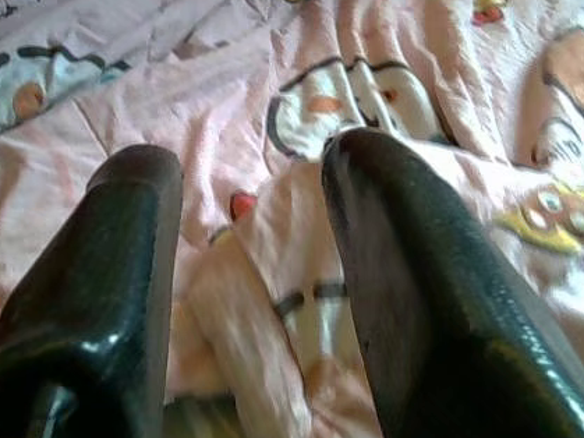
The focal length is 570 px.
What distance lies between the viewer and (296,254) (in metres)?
0.326

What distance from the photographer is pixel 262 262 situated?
1.069 ft

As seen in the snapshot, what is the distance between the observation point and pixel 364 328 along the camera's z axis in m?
0.089

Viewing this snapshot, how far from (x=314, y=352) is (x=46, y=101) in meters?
0.324

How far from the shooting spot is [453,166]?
380mm

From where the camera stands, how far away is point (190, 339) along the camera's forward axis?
33.0 cm

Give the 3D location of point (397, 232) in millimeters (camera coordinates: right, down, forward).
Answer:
(13, 2, 71)

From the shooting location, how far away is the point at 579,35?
65.3 cm

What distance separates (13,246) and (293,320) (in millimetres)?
223

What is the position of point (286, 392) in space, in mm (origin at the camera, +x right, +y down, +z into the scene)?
(-4, 96, 315)

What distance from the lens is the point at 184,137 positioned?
1.612ft

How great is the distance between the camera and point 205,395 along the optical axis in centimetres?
33.4

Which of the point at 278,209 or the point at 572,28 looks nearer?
the point at 278,209

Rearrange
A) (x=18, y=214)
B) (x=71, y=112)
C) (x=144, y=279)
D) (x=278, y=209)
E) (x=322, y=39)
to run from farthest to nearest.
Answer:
(x=322, y=39), (x=71, y=112), (x=18, y=214), (x=278, y=209), (x=144, y=279)

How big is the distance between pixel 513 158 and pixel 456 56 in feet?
0.496

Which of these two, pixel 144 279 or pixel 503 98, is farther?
pixel 503 98

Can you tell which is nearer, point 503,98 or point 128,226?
point 128,226

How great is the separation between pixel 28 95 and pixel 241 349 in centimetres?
30.7

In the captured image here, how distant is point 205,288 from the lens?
0.334 meters

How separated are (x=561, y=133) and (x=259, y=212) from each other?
0.329 metres

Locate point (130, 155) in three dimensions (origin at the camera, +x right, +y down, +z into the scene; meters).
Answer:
(-0.026, -0.010, 0.086)

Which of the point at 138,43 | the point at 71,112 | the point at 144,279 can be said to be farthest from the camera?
the point at 138,43

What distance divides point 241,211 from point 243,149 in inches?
3.01
